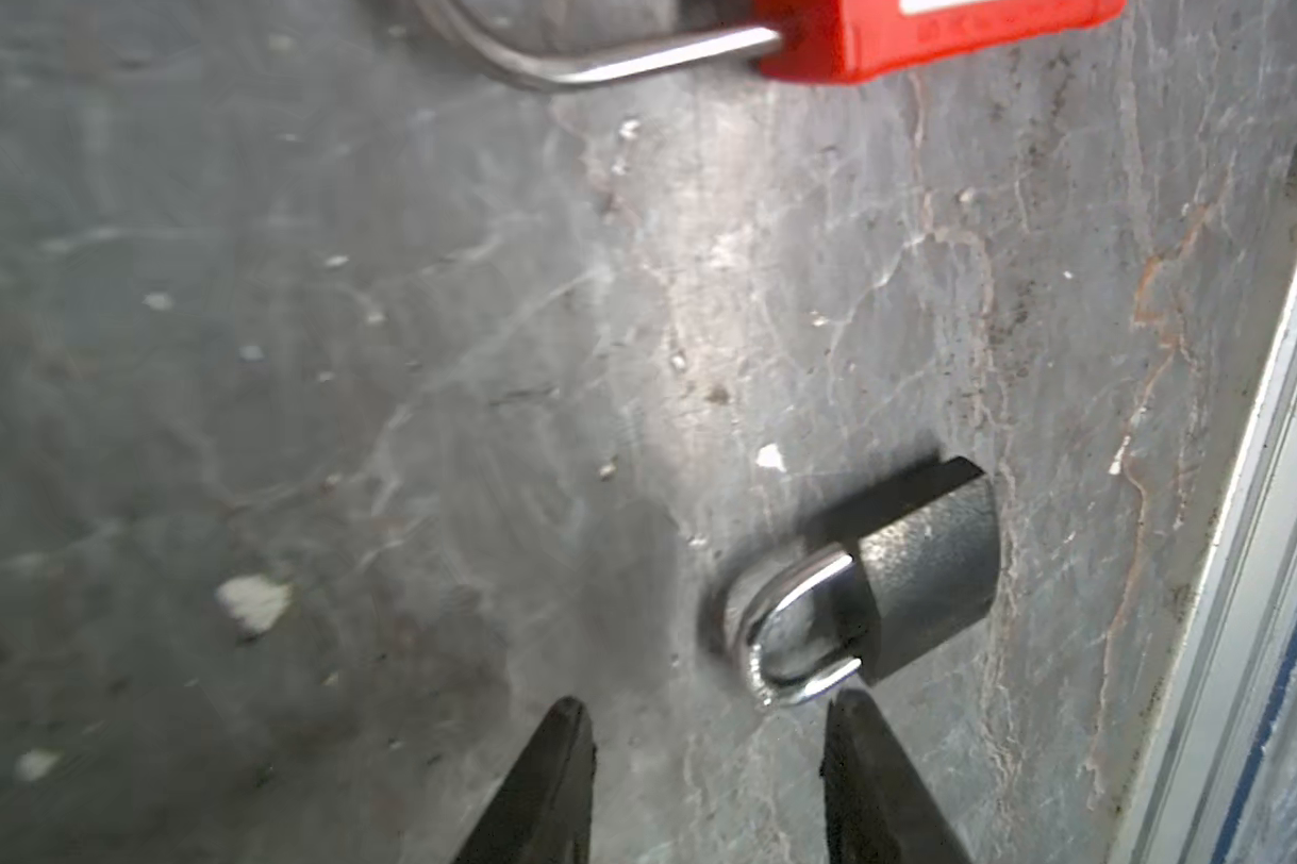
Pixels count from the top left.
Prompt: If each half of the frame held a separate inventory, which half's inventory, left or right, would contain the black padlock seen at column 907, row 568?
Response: Right.

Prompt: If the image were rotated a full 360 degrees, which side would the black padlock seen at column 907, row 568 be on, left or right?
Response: Right.

